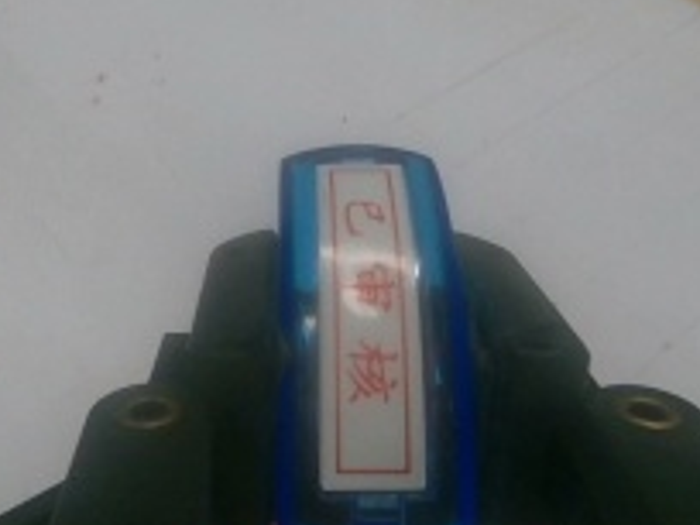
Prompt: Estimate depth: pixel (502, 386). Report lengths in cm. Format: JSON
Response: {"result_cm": 7.8}

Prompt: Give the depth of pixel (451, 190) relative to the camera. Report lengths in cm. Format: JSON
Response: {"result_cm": 26.1}

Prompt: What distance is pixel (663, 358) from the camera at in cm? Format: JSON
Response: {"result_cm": 23.0}

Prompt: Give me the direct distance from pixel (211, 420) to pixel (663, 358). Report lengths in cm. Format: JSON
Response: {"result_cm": 18.8}

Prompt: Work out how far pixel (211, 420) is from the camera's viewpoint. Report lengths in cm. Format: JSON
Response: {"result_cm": 7.6}

